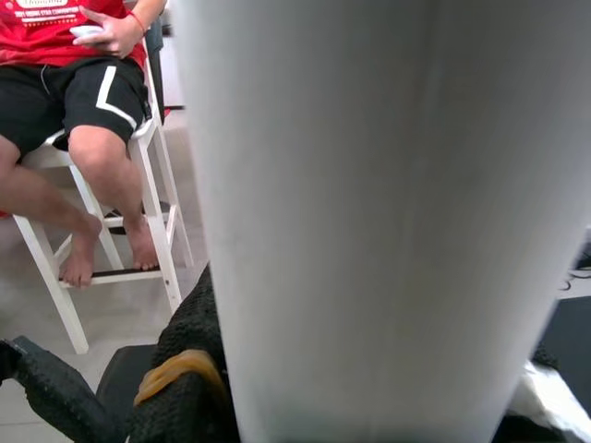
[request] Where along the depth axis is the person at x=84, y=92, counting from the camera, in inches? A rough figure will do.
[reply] About 34 inches from the camera.
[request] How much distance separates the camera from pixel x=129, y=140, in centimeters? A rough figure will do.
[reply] The camera is 89 centimeters from pixel x=129, y=140.
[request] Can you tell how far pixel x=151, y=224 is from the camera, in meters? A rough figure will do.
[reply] The depth is 0.96 meters.
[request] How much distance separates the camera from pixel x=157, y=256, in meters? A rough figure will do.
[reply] It's 1.01 meters away.
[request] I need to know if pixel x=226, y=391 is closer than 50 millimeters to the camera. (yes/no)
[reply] No.
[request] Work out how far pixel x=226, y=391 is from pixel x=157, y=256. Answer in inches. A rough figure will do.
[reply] About 40 inches, straight-line.
